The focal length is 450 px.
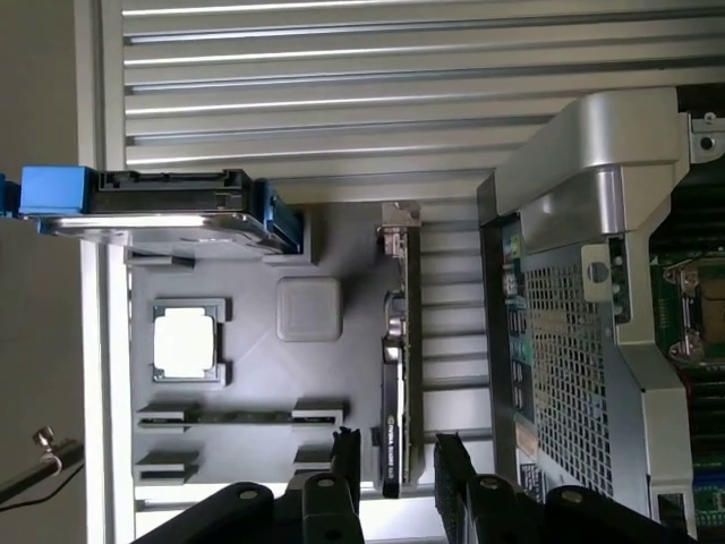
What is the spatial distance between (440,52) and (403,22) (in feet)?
0.124

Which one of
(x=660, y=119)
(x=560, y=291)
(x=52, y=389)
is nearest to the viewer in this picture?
(x=660, y=119)

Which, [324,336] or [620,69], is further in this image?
[620,69]

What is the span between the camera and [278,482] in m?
0.327

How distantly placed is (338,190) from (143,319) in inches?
6.93

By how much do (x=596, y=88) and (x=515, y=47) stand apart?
0.072 metres

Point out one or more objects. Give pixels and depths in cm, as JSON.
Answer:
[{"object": "gpu", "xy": [392, 384], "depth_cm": 25.6}, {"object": "upright hard drive", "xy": [160, 205], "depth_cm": 18.9}, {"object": "tray", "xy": [249, 380], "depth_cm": 33.2}, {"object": "CPU", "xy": [184, 343], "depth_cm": 31.9}]

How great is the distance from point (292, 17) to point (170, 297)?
0.784 feet

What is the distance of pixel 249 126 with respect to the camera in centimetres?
34.7

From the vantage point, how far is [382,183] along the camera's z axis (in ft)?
1.131

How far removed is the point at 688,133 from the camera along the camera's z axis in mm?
175

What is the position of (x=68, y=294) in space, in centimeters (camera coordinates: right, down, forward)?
(-77.3, 4.4, 116.4)

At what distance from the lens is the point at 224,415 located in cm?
32.3

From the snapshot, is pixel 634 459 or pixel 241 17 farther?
pixel 241 17

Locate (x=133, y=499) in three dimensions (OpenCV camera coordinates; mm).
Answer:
(-173, 168, 334)

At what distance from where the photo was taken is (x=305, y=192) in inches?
13.57

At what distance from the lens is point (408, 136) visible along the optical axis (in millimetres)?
346

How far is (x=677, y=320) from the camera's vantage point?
1.045 ft
